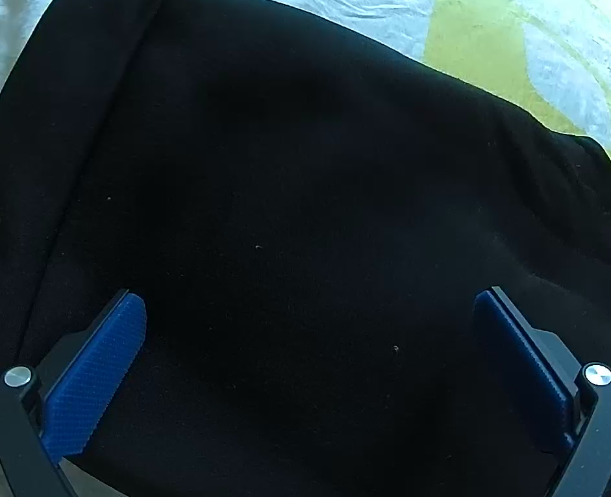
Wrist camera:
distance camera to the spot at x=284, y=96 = 13.3 centimetres.
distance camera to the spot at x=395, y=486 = 11.6 centimetres.
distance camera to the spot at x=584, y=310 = 17.0 centimetres.
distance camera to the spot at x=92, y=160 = 10.9 centimetres.
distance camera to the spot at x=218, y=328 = 11.3 centimetres.
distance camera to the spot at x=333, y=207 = 13.0 centimetres.
